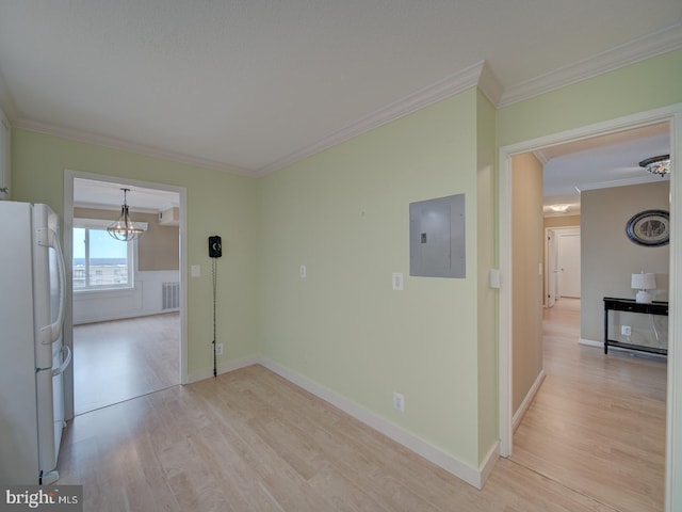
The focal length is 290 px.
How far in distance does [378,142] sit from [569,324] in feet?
19.6

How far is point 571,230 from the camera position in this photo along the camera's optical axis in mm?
8039

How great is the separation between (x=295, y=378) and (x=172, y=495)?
4.98ft

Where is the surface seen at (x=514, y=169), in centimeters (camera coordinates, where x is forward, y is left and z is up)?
(228, -138, 69)

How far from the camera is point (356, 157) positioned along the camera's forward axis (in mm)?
2451

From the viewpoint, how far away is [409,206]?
2.06 meters

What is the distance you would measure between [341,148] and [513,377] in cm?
240

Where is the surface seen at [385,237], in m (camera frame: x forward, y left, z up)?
(2.24, -0.35, 0.15)

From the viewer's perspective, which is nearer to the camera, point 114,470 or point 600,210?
point 114,470

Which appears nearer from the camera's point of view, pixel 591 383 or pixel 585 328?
pixel 591 383

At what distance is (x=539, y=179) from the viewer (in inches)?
117

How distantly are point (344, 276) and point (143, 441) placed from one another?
201 centimetres

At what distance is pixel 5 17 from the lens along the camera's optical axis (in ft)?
4.23

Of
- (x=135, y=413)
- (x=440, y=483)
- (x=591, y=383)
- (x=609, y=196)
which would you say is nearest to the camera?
(x=440, y=483)

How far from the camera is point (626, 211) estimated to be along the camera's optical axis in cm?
416

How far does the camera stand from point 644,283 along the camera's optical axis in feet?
12.4

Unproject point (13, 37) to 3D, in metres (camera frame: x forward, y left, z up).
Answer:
(1.41, 1.62, 1.07)

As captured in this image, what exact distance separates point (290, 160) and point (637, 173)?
4519 mm

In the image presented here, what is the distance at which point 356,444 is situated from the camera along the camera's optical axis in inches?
83.7

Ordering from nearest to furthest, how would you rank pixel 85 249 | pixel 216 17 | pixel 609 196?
pixel 216 17
pixel 609 196
pixel 85 249

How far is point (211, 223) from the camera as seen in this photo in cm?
337

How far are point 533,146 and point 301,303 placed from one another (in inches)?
94.8

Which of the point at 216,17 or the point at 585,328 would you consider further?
the point at 585,328
